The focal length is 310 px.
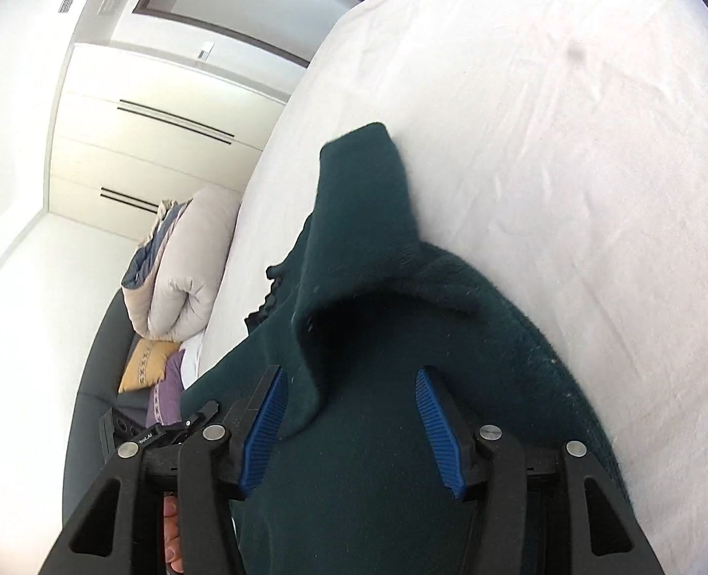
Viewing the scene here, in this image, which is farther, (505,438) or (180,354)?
(180,354)

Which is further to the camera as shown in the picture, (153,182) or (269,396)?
(153,182)

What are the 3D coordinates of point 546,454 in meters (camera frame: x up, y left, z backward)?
(-0.049, -0.057, -0.068)

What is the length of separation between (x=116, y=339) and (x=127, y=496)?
197.7cm

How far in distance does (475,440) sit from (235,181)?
251.1cm

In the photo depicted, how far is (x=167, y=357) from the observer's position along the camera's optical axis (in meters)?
1.249

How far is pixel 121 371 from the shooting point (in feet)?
4.443

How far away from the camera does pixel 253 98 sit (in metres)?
1.803

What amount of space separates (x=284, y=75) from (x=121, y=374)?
2.377 metres

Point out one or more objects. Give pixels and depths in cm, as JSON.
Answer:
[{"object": "dark sofa", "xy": [93, 371], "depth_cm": 124.6}, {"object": "folded duvet", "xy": [182, 272], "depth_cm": 106.5}, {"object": "yellow cushion", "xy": [144, 365], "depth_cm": 125.3}]

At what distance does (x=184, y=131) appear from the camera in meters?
1.813

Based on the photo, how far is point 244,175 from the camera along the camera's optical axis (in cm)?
219.9

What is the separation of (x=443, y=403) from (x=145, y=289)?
1.375m

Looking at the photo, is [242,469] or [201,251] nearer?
[242,469]

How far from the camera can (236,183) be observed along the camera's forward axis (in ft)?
7.292

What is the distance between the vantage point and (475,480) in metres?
0.063

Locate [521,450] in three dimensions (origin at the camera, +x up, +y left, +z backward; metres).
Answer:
(-0.044, -0.046, -0.066)

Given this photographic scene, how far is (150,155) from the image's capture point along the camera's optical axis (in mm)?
1837
